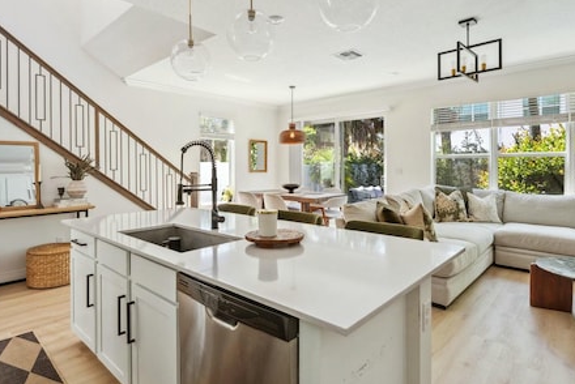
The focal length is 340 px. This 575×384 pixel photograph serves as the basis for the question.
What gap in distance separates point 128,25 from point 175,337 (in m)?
3.50

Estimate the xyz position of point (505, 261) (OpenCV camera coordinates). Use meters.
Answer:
(2.57, 0.81, 4.26)

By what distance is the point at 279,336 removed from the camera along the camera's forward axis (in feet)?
3.45

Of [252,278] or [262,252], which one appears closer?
[252,278]

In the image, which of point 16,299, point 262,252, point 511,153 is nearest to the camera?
point 262,252

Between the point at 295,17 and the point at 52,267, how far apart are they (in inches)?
137

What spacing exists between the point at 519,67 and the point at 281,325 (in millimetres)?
5372

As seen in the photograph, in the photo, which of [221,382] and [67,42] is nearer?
[221,382]

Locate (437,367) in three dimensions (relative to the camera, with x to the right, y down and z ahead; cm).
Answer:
(93, 109, 228)

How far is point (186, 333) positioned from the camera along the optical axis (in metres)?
1.39

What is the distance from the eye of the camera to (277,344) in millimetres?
1059

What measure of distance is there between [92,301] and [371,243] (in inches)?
66.8

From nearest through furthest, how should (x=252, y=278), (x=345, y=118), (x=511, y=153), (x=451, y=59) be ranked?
(x=252, y=278) < (x=451, y=59) < (x=511, y=153) < (x=345, y=118)

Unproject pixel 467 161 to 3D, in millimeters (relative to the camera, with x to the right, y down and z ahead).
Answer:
(2789, -500, 5444)

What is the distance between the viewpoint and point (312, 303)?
1.02m

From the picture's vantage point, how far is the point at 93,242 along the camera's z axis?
6.68ft

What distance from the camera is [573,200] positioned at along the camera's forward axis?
4364 millimetres

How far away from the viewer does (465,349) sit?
8.17ft

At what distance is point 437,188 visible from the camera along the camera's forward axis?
5.12 metres

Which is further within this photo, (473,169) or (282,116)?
(282,116)

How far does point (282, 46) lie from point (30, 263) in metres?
3.53

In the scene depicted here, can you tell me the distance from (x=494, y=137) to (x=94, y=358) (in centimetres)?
554

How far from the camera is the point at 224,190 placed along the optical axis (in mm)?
6981
